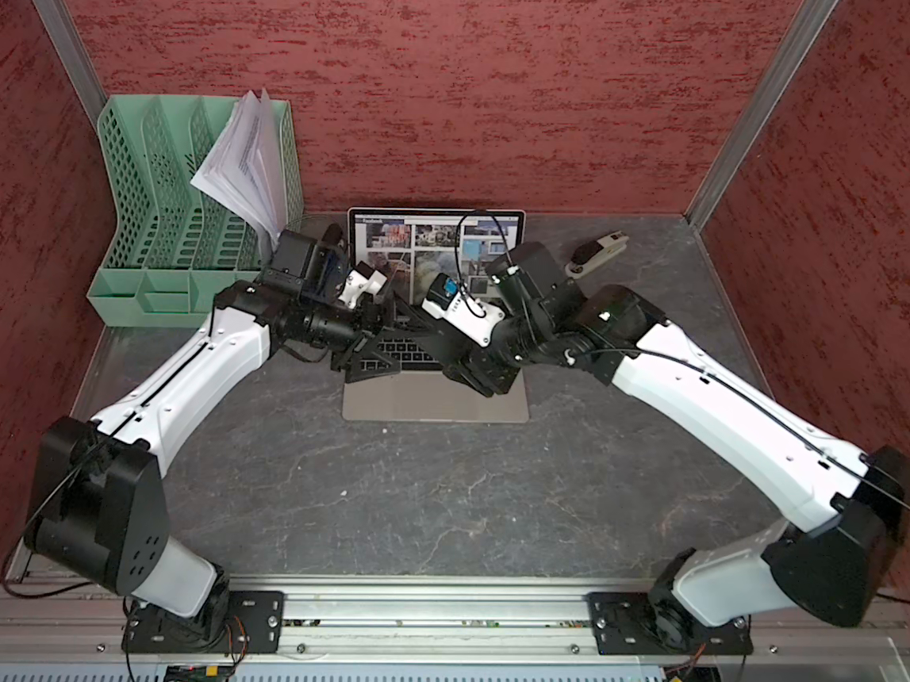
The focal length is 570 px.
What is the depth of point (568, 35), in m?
0.950
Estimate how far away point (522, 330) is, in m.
0.617
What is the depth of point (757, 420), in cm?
45.3
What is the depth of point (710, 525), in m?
0.840
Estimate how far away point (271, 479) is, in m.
0.877
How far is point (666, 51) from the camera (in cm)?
97.6
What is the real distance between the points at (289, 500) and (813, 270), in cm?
90.5
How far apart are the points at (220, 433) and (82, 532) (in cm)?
48.3
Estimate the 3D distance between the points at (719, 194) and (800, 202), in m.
0.237
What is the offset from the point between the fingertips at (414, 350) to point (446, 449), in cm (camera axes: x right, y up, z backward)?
5.5, -17.7, -14.5
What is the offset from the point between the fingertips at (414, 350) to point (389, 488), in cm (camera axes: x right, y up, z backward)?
-3.5, -22.3, -10.4
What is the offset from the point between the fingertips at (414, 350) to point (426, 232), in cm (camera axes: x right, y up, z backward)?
2.7, 17.2, -22.4
